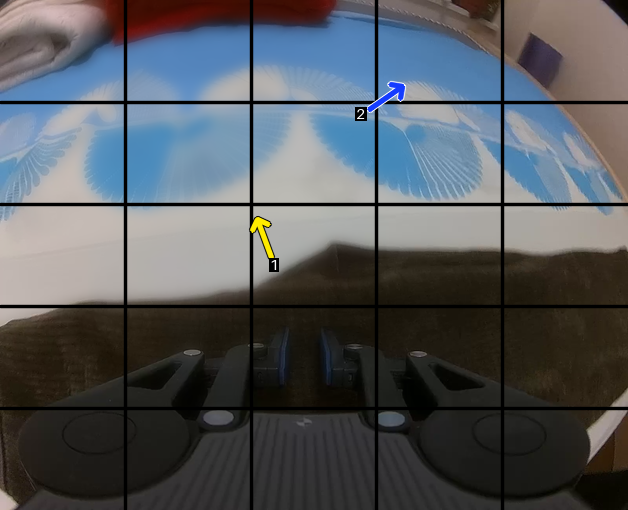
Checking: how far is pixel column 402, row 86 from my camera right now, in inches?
17.5 in from the camera.
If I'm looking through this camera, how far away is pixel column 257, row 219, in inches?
10.4 in, roughly.
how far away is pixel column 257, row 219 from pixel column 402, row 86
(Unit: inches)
Just about 15.9 in.
